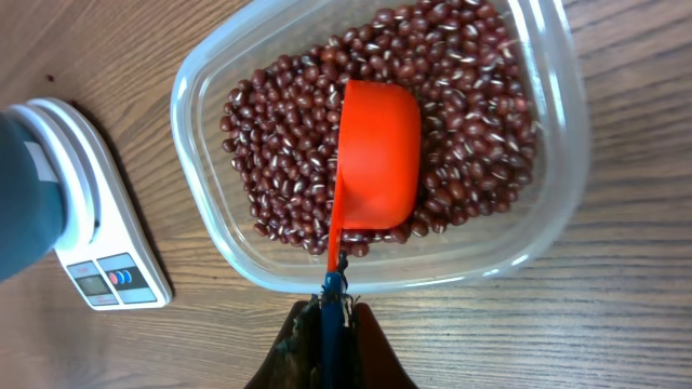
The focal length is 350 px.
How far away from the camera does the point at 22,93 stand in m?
0.374

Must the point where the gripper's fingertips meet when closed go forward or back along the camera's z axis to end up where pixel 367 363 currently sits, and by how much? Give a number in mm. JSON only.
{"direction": "back", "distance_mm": 33}

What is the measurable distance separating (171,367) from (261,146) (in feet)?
1.116

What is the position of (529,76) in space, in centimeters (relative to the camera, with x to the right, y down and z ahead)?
(6.6, -4.2, 12.4)

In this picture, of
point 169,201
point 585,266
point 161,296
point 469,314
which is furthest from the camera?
point 161,296

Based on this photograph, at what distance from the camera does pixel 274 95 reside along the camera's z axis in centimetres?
16.2

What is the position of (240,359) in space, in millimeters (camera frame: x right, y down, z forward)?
(-93, 152, 318)

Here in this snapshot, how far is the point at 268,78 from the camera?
0.163 metres

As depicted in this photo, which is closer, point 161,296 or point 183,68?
point 183,68

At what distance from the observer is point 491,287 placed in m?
0.190

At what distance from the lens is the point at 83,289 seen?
39.3 centimetres

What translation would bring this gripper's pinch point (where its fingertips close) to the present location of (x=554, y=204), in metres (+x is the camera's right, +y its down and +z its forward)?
(0.062, -0.031, 0.007)

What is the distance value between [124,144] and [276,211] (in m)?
0.219

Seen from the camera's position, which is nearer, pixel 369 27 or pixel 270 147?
pixel 369 27

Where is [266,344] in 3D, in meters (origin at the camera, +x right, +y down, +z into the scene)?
(-0.064, 0.128, 0.295)

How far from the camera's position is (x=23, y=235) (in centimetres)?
27.7

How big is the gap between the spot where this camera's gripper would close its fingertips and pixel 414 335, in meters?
0.146

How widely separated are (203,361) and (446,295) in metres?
0.270

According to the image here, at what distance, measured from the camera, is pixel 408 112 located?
13.5 centimetres

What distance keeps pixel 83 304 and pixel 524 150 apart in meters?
0.538

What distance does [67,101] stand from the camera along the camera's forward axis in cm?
33.6

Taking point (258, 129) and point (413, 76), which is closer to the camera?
point (413, 76)

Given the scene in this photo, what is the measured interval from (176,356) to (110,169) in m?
0.208

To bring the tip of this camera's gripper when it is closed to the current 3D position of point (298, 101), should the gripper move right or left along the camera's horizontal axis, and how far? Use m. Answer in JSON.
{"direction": "left", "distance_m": 0.019}

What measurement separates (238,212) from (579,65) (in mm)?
168

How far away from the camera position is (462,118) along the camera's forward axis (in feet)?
0.453

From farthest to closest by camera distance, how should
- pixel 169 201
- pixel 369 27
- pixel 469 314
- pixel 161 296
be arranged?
pixel 161 296 → pixel 169 201 → pixel 469 314 → pixel 369 27
